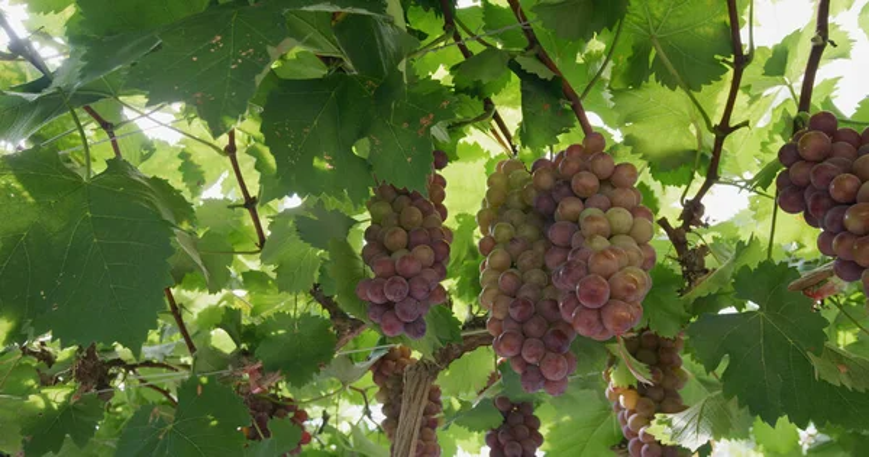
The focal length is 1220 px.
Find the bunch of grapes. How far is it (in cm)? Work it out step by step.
Pixel: (520, 282)
Opposite edges: (500, 164), (549, 392)
Size in pixels = √((549 − 500)² + (392 − 164)²) = 233 px
Real size ≈ 20.0 cm
Distance = focal length × real size ÷ size in pixels = 1220 × 20.0 ÷ 233 = 104.7 cm
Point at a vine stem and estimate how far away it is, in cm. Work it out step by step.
Pixel: (244, 188)
Opposite edges: (229, 130), (261, 249)
Size in pixels = √((261 − 229)² + (249 − 130)²) = 123 px
Real size ≈ 14.1 cm
Distance = focal length × real size ÷ size in pixels = 1220 × 14.1 ÷ 123 = 139.9 cm
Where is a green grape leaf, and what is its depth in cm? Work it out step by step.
Pixel: (317, 136)
Opposite edges: (313, 80), (322, 193)
Size in pixels = √((322 − 313)² + (193 − 80)²) = 113 px
Real size ≈ 10.2 cm
Distance = focal length × real size ÷ size in pixels = 1220 × 10.2 ÷ 113 = 110.1 cm
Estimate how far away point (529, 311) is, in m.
1.021
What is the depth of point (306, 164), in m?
1.088
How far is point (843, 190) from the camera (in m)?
0.969
